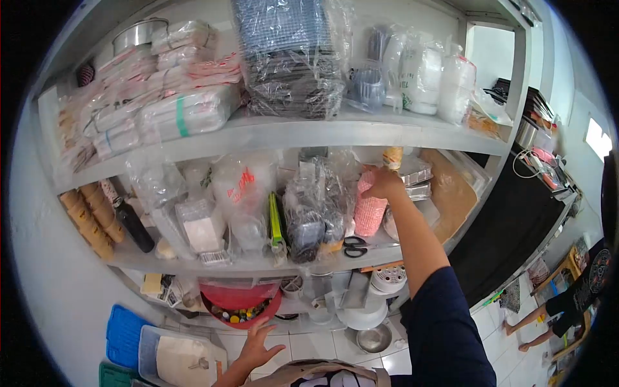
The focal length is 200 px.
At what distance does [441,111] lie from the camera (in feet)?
1.16

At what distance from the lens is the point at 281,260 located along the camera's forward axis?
0.53m

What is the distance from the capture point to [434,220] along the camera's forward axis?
58.2 centimetres

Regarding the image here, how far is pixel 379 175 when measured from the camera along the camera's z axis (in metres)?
0.49

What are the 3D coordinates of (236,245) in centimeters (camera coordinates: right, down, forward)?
(-22.5, 13.0, 53.9)

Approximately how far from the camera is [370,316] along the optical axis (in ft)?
3.68

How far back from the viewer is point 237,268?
555 millimetres

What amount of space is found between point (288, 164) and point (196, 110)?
454 mm

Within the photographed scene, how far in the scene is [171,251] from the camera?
0.49 meters

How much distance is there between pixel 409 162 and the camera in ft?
1.95

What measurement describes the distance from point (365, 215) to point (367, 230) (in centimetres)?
6.3

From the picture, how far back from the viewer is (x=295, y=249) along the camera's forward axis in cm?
50.6

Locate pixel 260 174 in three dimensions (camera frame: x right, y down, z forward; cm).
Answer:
(-16.3, -8.1, 58.3)

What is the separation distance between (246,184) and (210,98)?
0.38 m

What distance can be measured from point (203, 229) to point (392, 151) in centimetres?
57.8

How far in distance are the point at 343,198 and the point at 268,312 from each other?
21.75 inches

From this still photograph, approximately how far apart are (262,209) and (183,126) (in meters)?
0.34

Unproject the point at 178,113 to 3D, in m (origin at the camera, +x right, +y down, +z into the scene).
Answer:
(-0.211, -0.136, 0.234)
